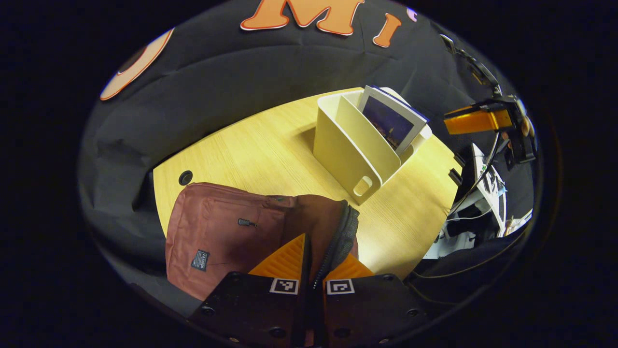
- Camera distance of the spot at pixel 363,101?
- approx. 339 millimeters
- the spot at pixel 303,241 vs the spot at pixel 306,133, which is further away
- the spot at pixel 306,133
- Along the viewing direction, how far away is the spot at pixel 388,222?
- approx. 384 millimeters
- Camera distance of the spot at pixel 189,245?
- approx. 212 millimeters
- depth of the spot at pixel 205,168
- approx. 416 millimeters
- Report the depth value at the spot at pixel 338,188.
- approx. 424 millimeters
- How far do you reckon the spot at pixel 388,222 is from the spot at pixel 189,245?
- approx. 500 millimeters
